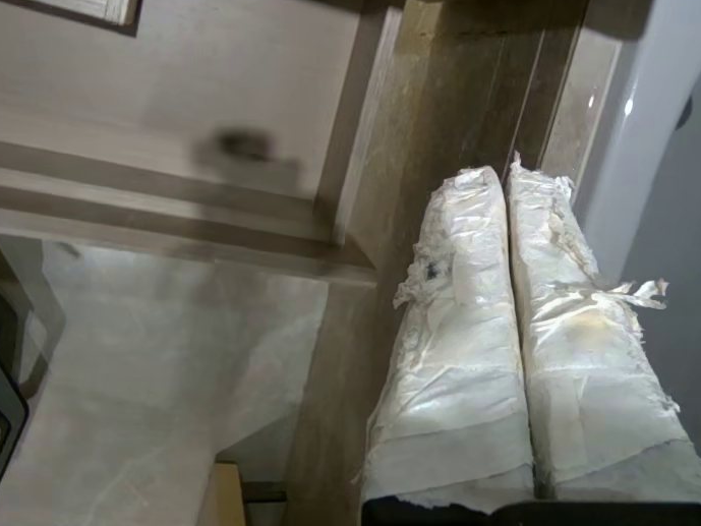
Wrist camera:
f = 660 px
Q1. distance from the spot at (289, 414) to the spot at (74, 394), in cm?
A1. 35.5 centimeters

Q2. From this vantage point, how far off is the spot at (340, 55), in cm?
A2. 80.5 centimeters

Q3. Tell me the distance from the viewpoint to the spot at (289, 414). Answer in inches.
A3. 49.1 inches

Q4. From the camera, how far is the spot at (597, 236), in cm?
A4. 55.1 centimeters

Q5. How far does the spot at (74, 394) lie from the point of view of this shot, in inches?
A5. 45.3 inches

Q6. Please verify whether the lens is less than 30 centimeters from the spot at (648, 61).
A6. nope

